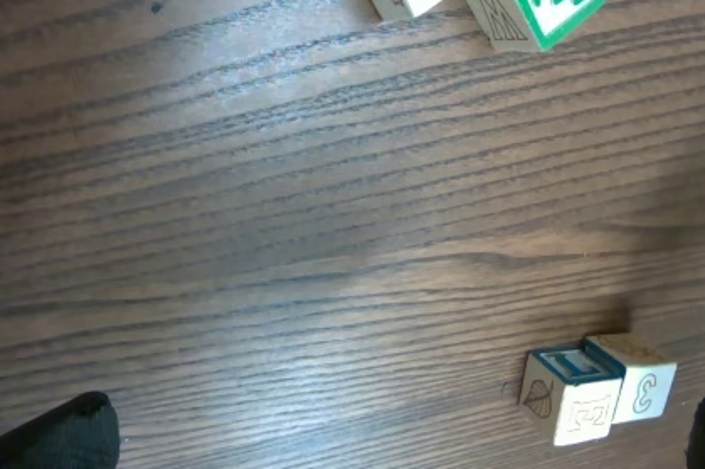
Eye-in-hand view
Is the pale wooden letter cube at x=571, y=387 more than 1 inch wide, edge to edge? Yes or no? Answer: Yes
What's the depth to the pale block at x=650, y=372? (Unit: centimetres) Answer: 24.2 centimetres
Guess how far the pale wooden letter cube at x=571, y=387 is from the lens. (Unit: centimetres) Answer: 22.7 centimetres
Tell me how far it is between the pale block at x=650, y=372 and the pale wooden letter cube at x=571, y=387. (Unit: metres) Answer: 0.043 metres
